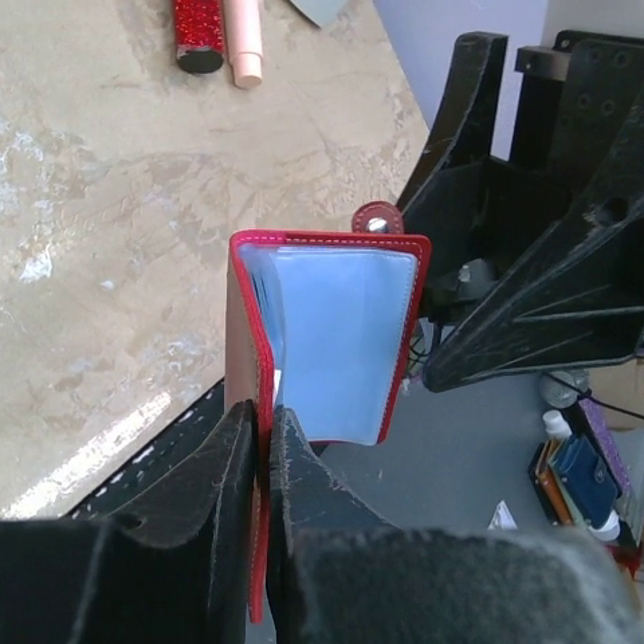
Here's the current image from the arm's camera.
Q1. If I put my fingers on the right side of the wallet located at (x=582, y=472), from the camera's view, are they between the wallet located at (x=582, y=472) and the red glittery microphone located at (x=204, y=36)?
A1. no

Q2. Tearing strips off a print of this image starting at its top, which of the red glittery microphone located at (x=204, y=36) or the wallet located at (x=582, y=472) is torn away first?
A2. the red glittery microphone

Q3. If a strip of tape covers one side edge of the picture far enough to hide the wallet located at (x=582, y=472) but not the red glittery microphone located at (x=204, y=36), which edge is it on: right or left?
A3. right

